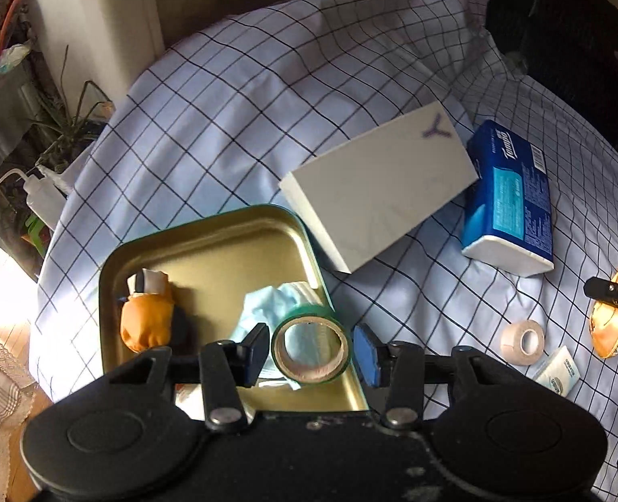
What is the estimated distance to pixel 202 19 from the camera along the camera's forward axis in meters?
0.314

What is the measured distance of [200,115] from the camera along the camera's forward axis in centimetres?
27.5

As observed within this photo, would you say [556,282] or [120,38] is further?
[556,282]

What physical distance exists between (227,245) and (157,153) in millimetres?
126

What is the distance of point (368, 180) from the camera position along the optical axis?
0.783 feet

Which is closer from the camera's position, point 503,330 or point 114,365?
point 114,365

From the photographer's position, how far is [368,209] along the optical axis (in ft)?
0.784

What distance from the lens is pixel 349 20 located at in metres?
0.333

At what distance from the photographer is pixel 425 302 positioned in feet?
0.899

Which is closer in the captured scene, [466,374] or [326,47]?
[466,374]

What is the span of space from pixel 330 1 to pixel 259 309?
389 millimetres

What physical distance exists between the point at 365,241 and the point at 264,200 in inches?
4.25

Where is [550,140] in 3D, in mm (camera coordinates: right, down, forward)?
(445, -208, 395)

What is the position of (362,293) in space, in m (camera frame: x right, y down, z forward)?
(0.048, 0.038, 0.265)

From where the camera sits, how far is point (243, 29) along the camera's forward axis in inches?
11.19

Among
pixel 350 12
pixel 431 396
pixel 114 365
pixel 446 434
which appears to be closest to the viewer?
pixel 446 434

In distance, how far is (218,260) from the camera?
28.1 cm

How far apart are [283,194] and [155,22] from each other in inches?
11.02

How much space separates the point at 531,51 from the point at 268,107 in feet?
3.284

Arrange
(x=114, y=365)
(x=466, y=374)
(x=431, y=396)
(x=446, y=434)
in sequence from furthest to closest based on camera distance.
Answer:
(x=431, y=396)
(x=114, y=365)
(x=466, y=374)
(x=446, y=434)

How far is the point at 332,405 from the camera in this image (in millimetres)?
231

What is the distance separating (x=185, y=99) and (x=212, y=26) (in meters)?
0.126

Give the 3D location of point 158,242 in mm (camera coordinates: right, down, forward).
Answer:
(-147, -9, 268)
